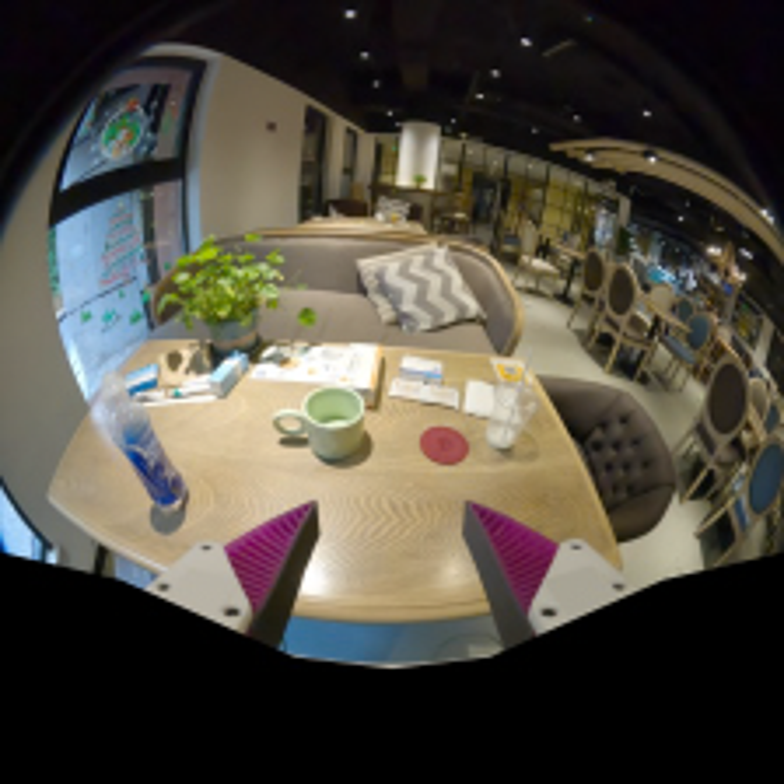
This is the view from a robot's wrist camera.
(1) To stretch a string straight from the camera to one object, which needs the longer string, the bottle at (166,477) or the green-and-white mug?
[A] the green-and-white mug
[B] the bottle
Solution: A
(2) In the camera's image, would moving the green-and-white mug straight to the left head it toward the bottle at (166,477)?
[A] no
[B] yes
Solution: B
(3) If this image were projected onto a thin translucent screen, which side of the green-and-white mug would the bottle at (166,477) seem to be on, right or left, to someone standing beside the projector?
[A] left
[B] right
Solution: A
(4) If only the right half of the picture were blacked out, would the potted green plant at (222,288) be mostly blacked out too?
[A] yes
[B] no
Solution: B
(5) If the potted green plant were pushed directly toward the centre of the photo, which way would it move in the image, right or left?
[A] left
[B] right
Solution: B
